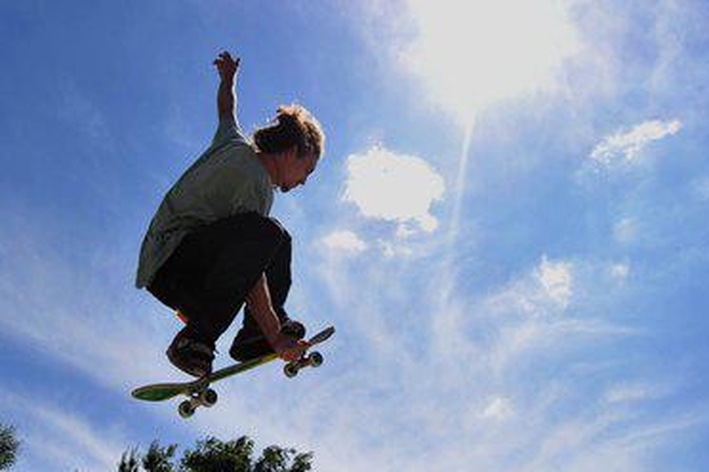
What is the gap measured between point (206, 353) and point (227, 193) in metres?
1.15

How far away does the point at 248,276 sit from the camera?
14.0ft

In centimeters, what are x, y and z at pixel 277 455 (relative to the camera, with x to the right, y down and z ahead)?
(-512, 1414, 4051)

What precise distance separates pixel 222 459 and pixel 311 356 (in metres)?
38.6

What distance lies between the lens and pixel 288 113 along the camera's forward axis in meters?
4.77

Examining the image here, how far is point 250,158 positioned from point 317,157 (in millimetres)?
600

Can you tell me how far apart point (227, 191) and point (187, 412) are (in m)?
2.28

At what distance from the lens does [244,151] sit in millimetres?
4431

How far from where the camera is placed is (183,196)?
4.41 m

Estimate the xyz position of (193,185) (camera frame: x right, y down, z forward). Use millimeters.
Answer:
(-1174, -366, 4374)

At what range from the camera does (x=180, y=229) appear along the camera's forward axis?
4.44m

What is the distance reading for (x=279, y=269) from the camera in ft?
16.7

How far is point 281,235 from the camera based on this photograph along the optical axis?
4392 mm

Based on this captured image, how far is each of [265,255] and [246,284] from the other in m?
0.24

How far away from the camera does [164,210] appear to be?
4547 mm

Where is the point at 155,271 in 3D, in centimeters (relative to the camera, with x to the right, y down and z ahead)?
(-150, 26, 454)

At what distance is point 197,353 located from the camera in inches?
173
